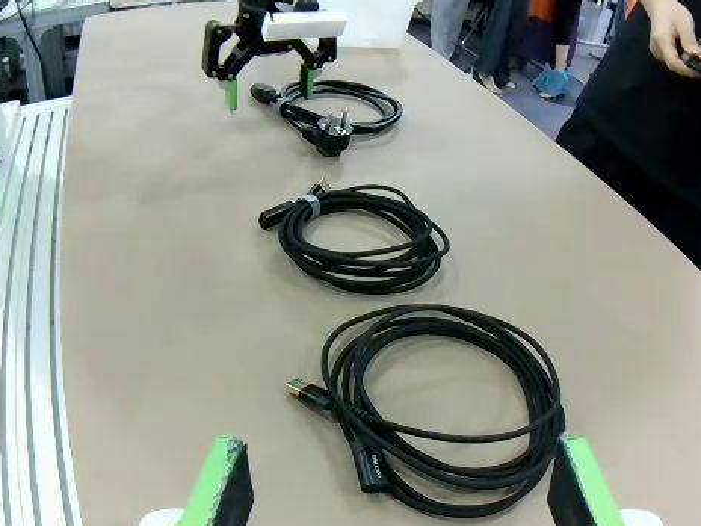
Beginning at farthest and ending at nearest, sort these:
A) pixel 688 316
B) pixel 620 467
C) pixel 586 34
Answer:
pixel 586 34
pixel 688 316
pixel 620 467

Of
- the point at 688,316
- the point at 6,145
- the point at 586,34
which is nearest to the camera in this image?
the point at 688,316

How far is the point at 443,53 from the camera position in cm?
352.2

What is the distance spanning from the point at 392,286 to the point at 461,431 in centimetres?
12.8

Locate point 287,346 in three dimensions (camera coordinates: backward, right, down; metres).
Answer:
(-0.369, -0.043, 0.057)

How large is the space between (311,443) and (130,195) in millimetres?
307

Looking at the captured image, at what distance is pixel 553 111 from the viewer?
3242mm

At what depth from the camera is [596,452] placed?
1.065ft

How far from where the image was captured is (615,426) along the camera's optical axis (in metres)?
0.34

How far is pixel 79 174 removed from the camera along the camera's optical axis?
1.670ft

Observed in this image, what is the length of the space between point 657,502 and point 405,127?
0.50 metres

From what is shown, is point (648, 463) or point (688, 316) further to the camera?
point (688, 316)

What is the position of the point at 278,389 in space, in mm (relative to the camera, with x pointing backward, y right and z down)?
(-341, -46, 80)

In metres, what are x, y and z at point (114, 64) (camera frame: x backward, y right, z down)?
(-0.746, -0.361, -0.308)

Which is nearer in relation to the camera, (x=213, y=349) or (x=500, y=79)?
(x=213, y=349)

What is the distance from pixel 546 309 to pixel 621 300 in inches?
3.39

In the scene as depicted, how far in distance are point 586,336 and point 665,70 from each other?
452 mm

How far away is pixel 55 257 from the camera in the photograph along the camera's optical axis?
0.63 metres

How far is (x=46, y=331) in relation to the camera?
0.53 meters

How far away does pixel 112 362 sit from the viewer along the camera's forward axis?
13.35 inches

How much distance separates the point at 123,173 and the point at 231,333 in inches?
9.78

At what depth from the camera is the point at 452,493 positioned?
294 mm

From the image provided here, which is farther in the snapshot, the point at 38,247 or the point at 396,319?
the point at 38,247
